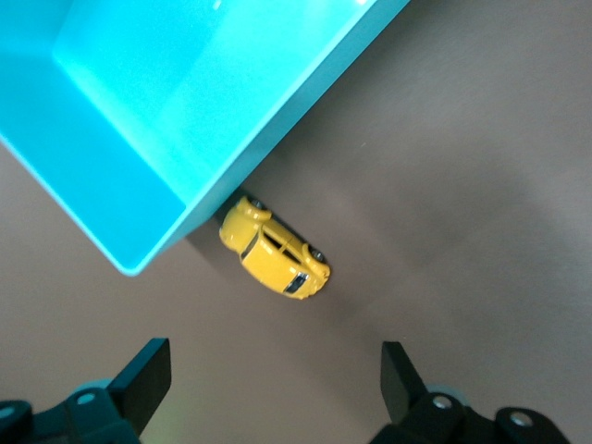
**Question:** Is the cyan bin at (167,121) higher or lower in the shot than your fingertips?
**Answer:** higher

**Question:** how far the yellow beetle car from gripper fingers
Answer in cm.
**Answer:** 13.9

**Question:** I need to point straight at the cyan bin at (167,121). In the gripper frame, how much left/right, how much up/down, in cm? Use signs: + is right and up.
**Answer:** (-10.9, 14.3)

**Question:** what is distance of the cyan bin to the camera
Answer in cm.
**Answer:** 32.5

